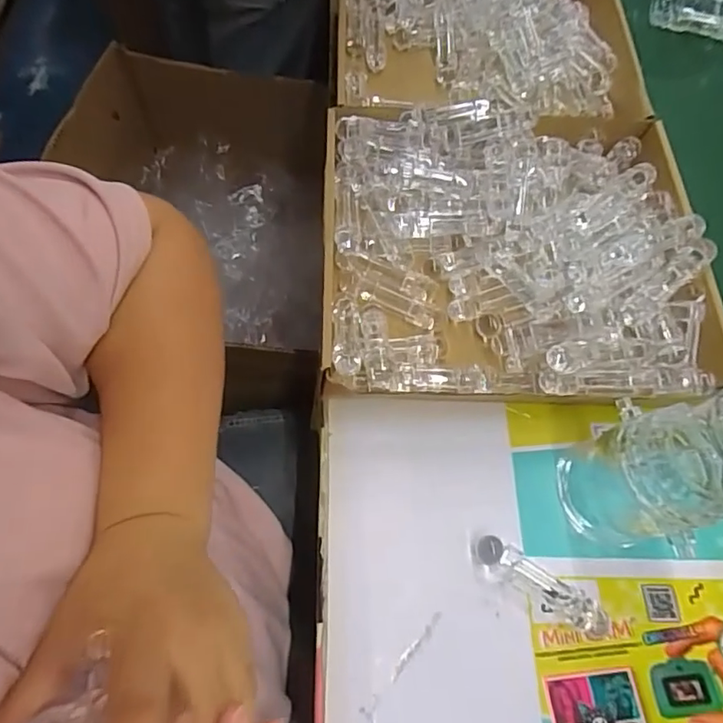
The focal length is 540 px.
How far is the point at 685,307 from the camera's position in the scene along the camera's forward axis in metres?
0.447

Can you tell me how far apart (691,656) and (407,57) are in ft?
2.038

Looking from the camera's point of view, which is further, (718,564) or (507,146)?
(507,146)

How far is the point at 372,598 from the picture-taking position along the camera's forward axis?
40.0 cm

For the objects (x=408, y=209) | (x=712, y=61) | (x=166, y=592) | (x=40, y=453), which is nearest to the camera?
(x=166, y=592)

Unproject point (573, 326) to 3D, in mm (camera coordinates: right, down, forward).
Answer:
(160, -28, 425)

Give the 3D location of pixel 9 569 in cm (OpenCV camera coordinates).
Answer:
(-15.0, 8.8, 22.7)

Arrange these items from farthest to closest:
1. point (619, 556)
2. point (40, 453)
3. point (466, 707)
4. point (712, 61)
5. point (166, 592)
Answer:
point (712, 61), point (619, 556), point (466, 707), point (40, 453), point (166, 592)

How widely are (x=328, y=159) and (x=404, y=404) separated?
22.7cm

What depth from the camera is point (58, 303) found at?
10.37 inches

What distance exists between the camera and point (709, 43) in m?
0.679

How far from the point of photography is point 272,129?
826 mm

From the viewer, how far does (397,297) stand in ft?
1.565

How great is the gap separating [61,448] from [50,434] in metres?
0.010

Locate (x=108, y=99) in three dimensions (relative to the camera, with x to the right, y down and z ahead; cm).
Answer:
(-37.1, -38.5, 75.7)

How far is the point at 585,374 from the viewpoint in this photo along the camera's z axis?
43.4 cm

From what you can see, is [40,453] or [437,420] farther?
[437,420]

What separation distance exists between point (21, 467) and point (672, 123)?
81.0 cm

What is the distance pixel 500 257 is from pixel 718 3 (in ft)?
1.617

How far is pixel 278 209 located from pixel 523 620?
0.772 m

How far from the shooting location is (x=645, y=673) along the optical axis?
391mm

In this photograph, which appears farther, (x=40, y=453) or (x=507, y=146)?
(x=507, y=146)

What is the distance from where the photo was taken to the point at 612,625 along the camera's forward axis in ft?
1.320
